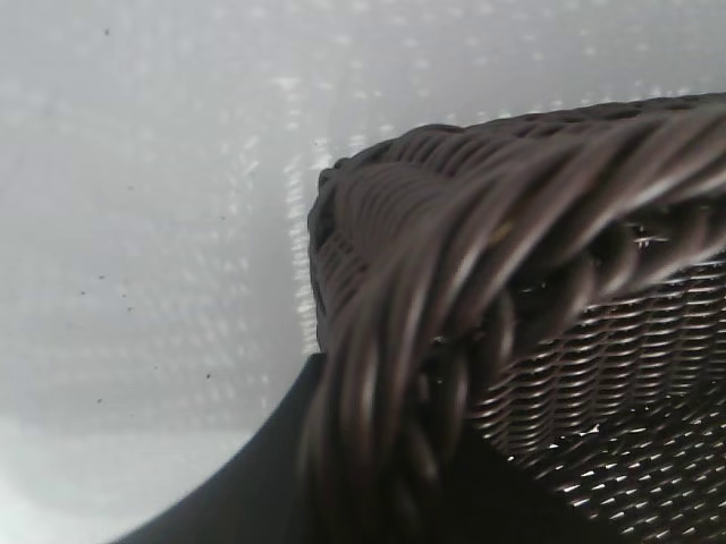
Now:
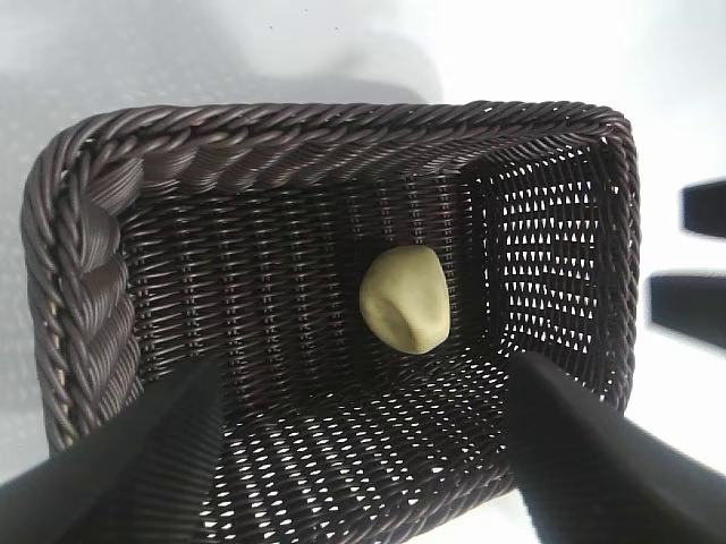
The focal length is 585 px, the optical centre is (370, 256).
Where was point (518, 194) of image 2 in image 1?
out of view
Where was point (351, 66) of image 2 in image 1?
out of view
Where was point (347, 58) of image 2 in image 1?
out of view
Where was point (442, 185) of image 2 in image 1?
out of view
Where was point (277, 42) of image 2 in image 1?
out of view
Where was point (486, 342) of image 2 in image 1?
out of view
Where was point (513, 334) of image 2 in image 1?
out of view
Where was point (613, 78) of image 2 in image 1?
out of view
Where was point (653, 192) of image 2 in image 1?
out of view
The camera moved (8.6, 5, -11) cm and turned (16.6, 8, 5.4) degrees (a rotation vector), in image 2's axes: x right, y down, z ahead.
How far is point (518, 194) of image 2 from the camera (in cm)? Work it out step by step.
In image 1: out of view, so can't triangulate
Estimated depth ≈ 33.8 cm
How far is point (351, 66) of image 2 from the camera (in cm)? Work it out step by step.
In image 1: out of view, so can't triangulate
Estimated depth ≈ 32.4 cm
